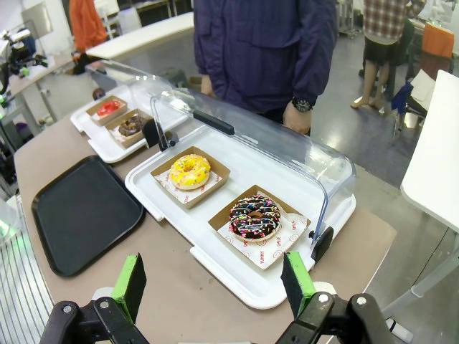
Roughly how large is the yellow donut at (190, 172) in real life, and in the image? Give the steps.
Actual size ≈ 8.8 cm
Edges: (171, 172), (209, 172)
Apparent size = 209 - 171 = 38 px
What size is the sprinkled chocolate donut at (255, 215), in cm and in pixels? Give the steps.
Actual size ≈ 9.1 cm
Edges: (230, 224), (279, 212)
Apparent size = √((279 - 230)² + (224 - 212)²) = 50 px
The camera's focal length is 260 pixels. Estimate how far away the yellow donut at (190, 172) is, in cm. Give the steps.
Depth = focal length × actual size / apparent size = 260 × 8.8 / 38 = 60.2 cm
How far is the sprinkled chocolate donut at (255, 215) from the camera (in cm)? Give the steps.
Depth = focal length × actual size / apparent size = 260 × 9.1 / 50 = 47.3 cm
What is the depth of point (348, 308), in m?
0.08
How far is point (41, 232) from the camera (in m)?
0.52
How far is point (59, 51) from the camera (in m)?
3.06
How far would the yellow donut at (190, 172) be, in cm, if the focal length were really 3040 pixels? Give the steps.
Depth = focal length × actual size / apparent size = 3040 × 8.8 / 38 = 704.0 cm
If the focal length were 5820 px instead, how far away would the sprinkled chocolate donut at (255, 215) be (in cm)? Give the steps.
Depth = focal length × actual size / apparent size = 5820 × 9.1 / 50 = 1059.2 cm
